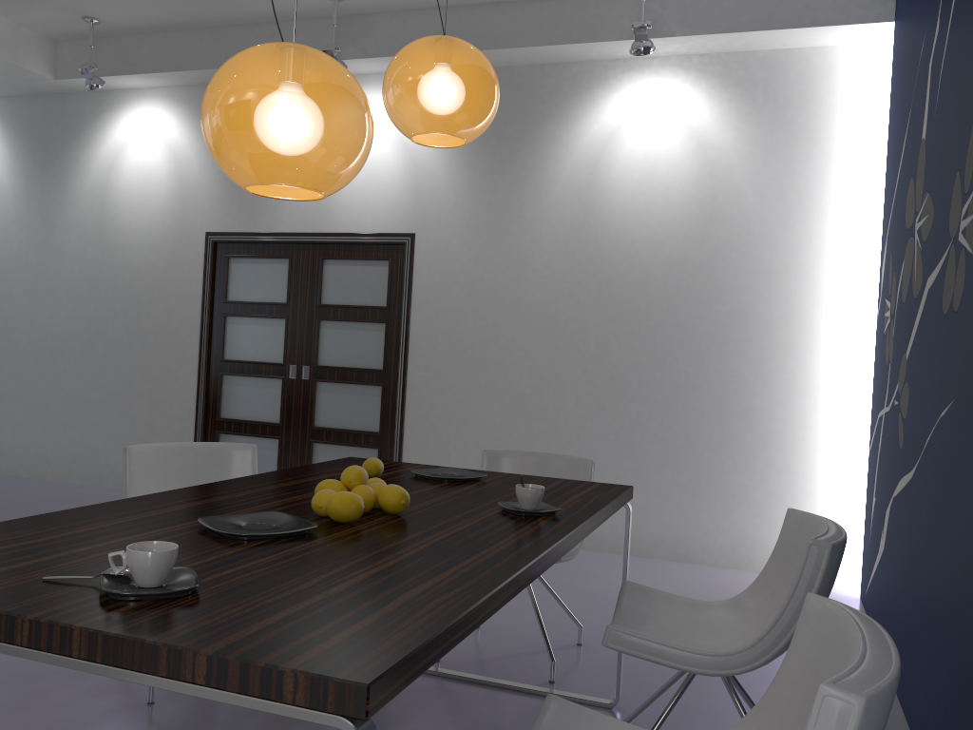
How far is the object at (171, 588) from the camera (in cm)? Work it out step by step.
Edges: (100, 587), (199, 580)
Real size ≈ 16.6 cm
Size in the image = sqrt((199 - 100)^2 + (587 - 580)^2) = 99 px
Focal length ≈ 840 px
Distance = focal length * real size / size in the image = 840 * 16.6 / 99 = 140.8 cm
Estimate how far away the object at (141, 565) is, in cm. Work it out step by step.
Edges: (108, 559), (176, 559)
Real size ≈ 11.4 cm
Size in the image = 176 - 108 = 68 px
Distance = focal length * real size / size in the image = 840 * 11.4 / 68 = 140.8 cm
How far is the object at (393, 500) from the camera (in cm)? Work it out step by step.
Edges: (377, 499), (410, 499)
Real size ≈ 8.5 cm
Size in the image = 410 - 377 = 33 px
Distance = focal length * real size / size in the image = 840 * 8.5 / 33 = 216.4 cm
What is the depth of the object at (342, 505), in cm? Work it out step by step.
Edges: (325, 507), (364, 507)
Real size ≈ 9.5 cm
Size in the image = 364 - 325 = 39 px
Distance = focal length * real size / size in the image = 840 * 9.5 / 39 = 204.6 cm
